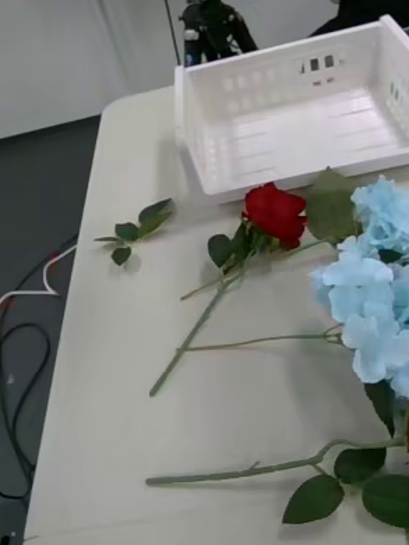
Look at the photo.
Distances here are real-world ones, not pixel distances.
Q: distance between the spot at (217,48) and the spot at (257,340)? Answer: 80.0cm.
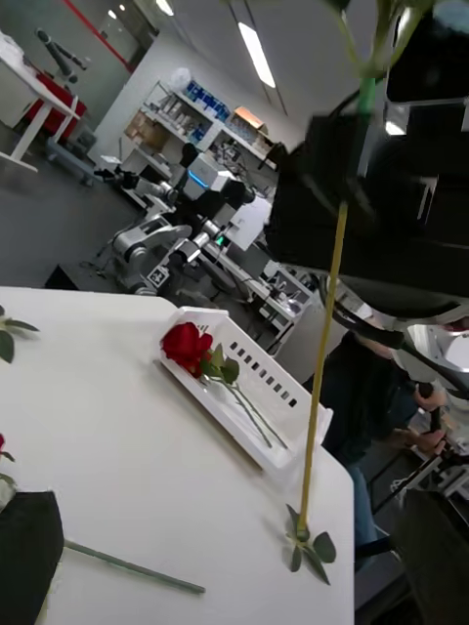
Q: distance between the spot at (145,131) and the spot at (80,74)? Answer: 112.2cm.
